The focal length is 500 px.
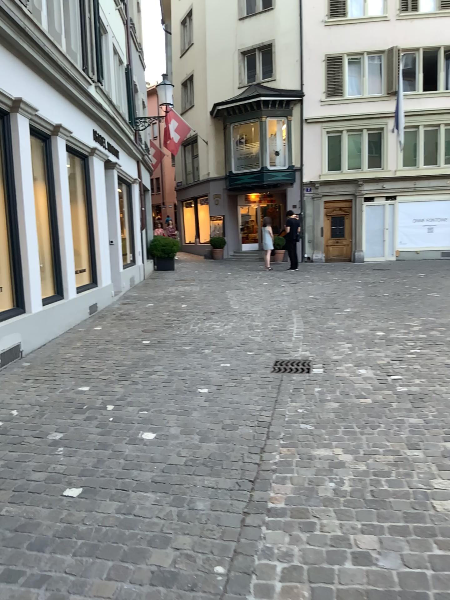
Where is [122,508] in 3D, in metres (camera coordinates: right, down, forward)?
(-0.48, 1.01, 2.35)

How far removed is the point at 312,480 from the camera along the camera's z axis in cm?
260

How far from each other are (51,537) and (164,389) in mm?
1961

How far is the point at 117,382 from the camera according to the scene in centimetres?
426

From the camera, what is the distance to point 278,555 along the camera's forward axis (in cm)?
202

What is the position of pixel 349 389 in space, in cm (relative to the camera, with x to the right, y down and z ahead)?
(100, 76, 398)

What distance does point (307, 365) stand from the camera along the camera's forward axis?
183 inches

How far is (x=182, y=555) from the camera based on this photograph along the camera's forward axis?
2029mm

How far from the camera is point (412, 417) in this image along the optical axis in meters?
3.31

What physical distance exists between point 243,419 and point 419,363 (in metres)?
1.92

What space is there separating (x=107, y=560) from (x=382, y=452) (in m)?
1.62

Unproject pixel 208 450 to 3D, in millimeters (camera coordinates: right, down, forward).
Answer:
(-92, 934, 2980)

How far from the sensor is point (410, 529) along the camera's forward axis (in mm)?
2129

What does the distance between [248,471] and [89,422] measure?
1.25 metres

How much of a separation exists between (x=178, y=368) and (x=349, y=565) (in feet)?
9.55

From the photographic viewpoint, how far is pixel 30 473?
8.88 feet

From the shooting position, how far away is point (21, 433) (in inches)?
127
